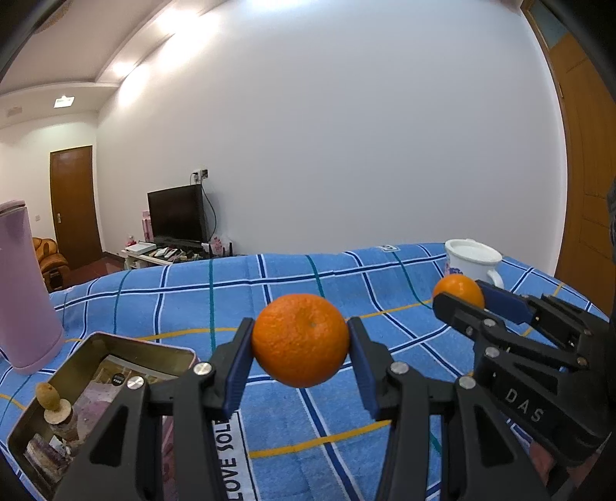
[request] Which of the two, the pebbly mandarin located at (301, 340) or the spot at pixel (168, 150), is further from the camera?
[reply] the spot at pixel (168, 150)
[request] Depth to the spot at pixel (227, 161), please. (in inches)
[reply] about 58.9 inches
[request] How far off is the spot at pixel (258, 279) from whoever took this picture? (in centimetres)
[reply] about 33.4 centimetres
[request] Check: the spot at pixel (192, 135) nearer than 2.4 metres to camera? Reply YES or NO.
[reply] YES
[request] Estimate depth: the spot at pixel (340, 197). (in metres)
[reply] about 1.273 metres
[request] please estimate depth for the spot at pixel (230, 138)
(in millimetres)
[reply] about 1433 millimetres
